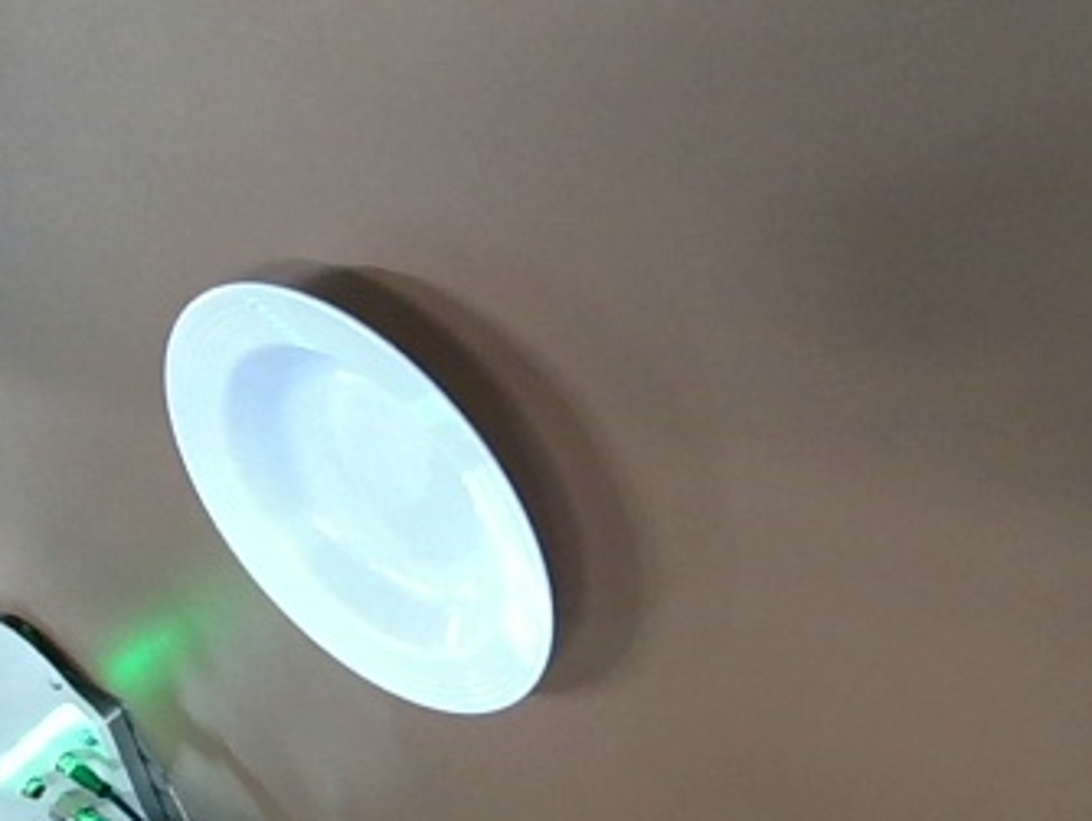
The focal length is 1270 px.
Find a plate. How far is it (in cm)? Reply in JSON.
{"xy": [344, 475], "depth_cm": 58.7}
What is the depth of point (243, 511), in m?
0.612
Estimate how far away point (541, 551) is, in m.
0.496
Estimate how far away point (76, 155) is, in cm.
58.0
